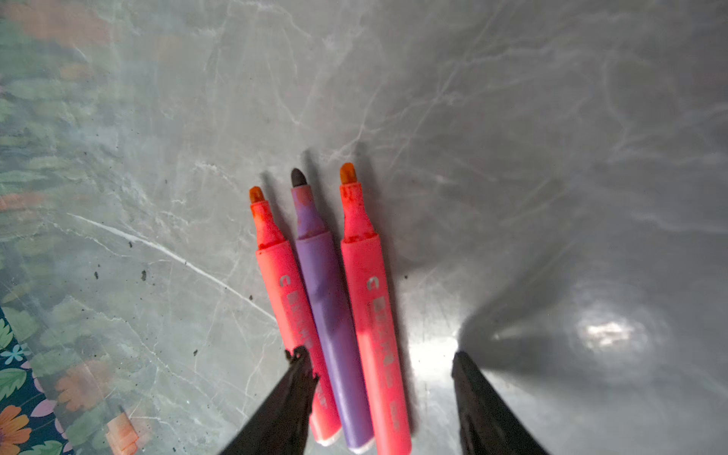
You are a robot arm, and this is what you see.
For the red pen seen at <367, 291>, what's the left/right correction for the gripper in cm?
0.3 centimeters left.

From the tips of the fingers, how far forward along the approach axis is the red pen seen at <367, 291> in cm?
1.5 centimeters.

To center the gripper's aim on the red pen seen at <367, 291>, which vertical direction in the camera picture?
Up.

